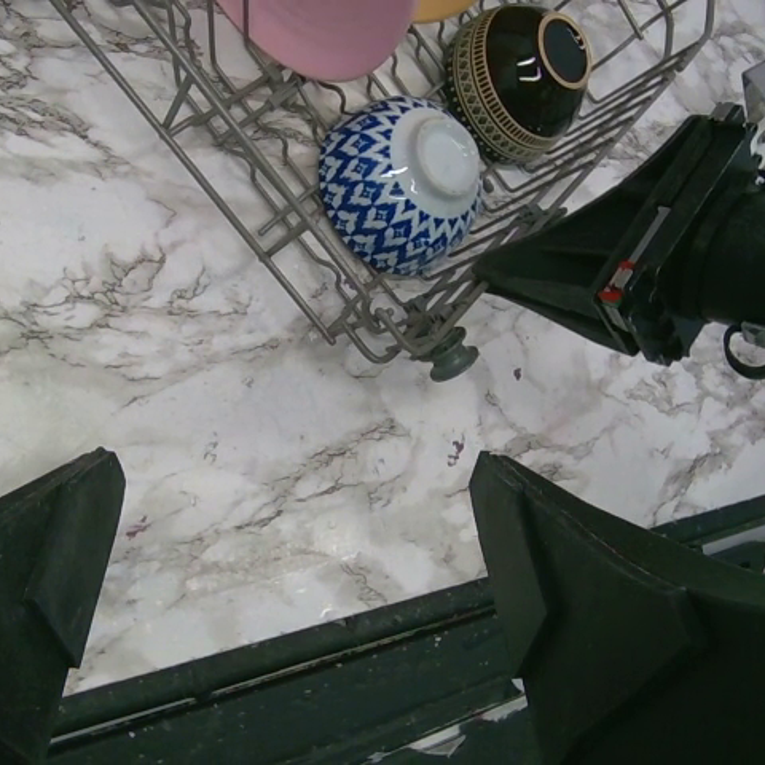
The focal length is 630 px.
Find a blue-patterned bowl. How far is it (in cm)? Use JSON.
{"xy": [399, 166], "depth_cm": 36.3}
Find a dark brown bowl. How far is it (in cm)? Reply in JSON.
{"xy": [518, 59], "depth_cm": 41.4}
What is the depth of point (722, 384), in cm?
59.0
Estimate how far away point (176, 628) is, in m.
0.338
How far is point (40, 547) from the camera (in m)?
0.105
